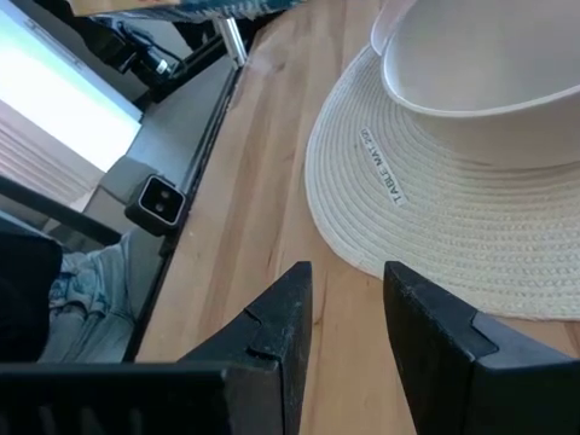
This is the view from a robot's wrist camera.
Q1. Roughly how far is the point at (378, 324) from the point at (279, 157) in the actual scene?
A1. 21.4 centimetres

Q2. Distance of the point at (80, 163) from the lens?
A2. 345.3 centimetres, roughly.

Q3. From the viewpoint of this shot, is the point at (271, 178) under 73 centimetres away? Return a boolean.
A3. True

